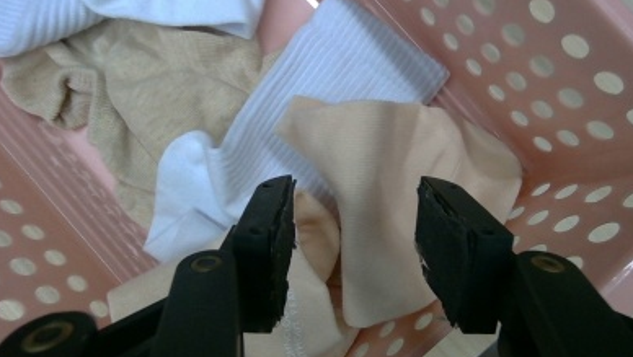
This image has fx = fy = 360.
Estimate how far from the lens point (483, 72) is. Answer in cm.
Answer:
14.9
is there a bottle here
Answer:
no
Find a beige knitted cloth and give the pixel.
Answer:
(134, 85)
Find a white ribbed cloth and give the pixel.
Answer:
(340, 77)
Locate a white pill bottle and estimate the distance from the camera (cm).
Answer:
not in view
